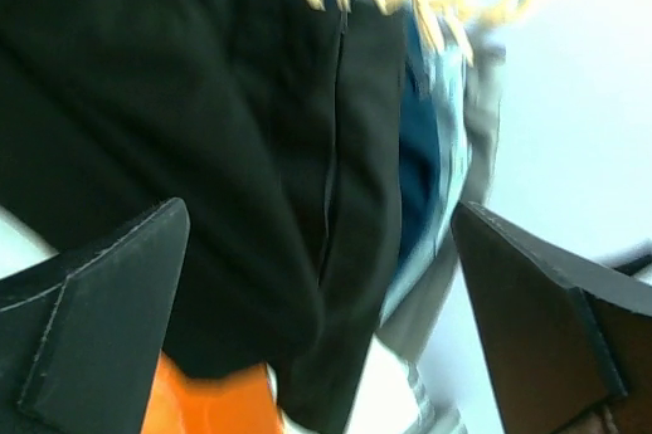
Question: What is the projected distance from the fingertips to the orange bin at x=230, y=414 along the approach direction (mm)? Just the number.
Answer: 32

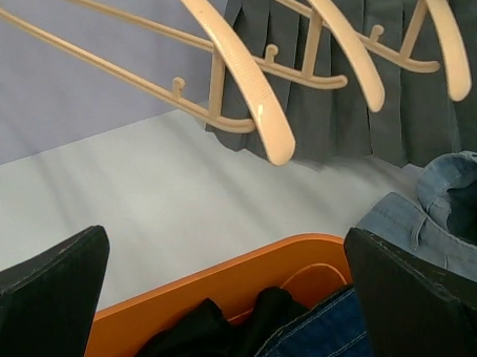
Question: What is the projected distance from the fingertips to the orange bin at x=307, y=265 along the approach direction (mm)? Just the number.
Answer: 149

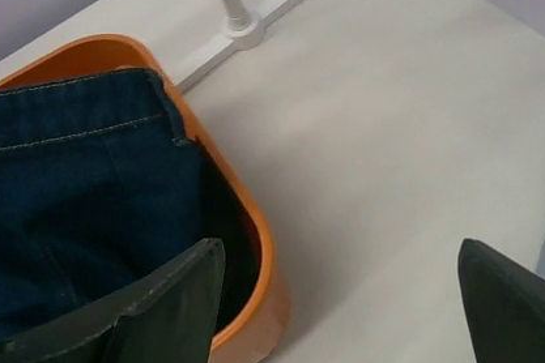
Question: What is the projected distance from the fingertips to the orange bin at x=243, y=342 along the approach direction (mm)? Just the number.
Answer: 84

